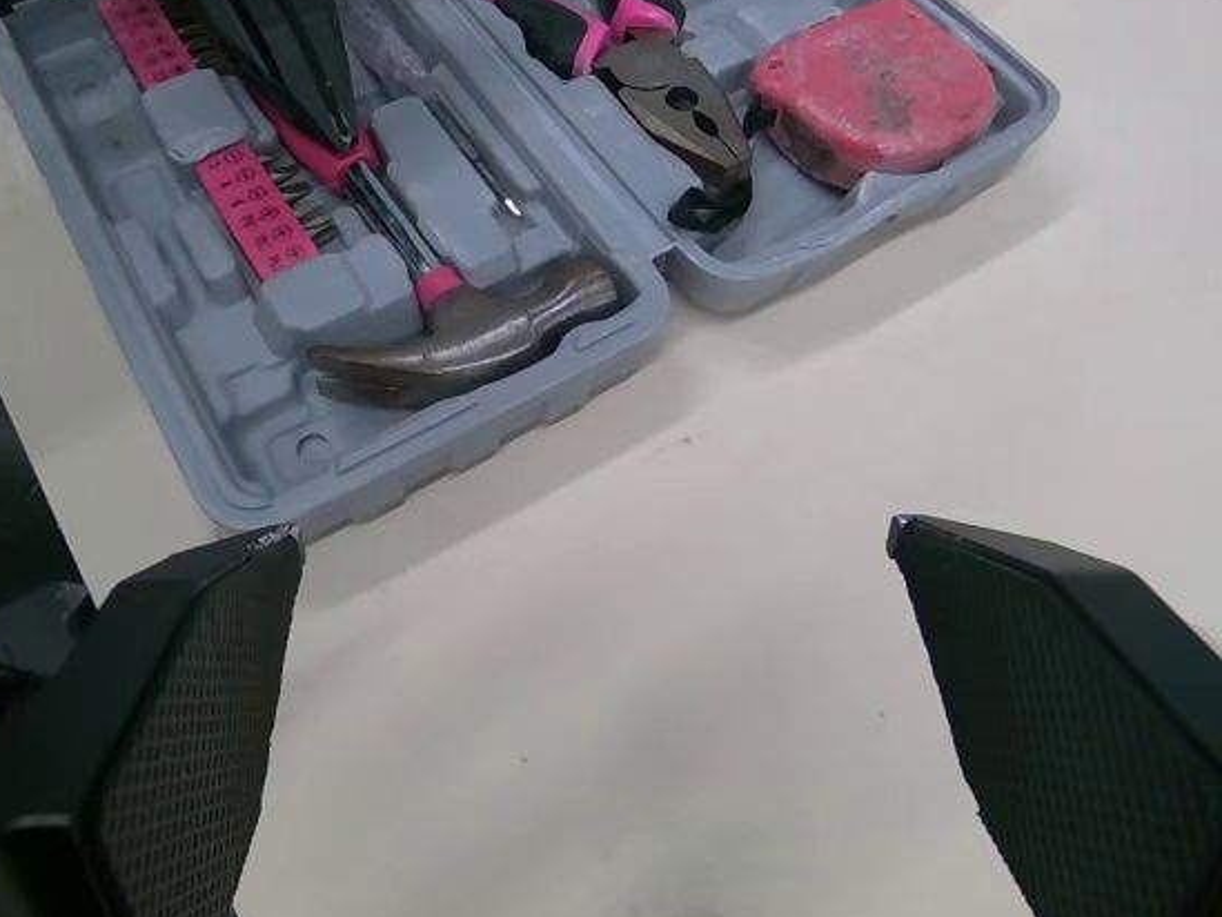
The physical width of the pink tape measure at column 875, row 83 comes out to 6.1 cm.
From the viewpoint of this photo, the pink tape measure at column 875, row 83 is 24.1 cm away.
